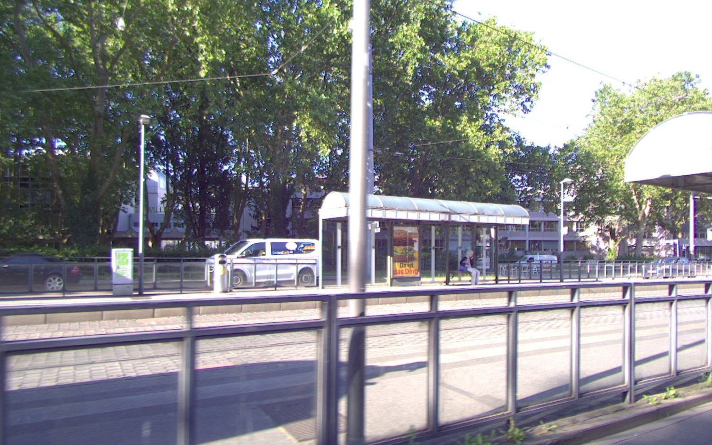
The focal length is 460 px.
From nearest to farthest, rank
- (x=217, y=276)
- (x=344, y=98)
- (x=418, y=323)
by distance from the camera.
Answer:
(x=344, y=98) < (x=418, y=323) < (x=217, y=276)

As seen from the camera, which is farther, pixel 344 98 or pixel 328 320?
pixel 328 320

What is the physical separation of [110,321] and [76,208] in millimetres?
18554

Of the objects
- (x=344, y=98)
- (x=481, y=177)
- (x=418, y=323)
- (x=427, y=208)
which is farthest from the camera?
(x=481, y=177)

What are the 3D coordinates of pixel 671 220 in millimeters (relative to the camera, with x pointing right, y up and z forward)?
(41200, 158, 61841)

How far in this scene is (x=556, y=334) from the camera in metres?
6.62

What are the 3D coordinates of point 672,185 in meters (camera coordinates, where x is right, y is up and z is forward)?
(5.07, 0.56, 7.61)

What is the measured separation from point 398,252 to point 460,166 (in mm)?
15508

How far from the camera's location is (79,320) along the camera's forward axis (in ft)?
29.4

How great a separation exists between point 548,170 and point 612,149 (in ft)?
54.5

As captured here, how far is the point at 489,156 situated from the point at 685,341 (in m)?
23.6

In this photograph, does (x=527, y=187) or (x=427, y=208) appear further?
(x=527, y=187)

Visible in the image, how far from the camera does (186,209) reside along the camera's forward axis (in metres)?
36.6

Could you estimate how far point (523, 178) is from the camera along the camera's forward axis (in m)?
38.3

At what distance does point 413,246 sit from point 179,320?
992cm

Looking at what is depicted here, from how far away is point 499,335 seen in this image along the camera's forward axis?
21.5ft

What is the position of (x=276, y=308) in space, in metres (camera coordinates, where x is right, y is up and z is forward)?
(-1.98, -2.06, 11.38)

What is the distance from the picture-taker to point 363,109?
2604 mm

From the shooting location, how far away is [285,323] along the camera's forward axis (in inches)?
365

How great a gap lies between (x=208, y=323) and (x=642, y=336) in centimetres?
741

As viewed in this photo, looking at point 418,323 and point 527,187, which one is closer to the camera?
point 418,323

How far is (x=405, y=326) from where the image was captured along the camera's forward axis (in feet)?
29.6

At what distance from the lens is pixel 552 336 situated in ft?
20.9
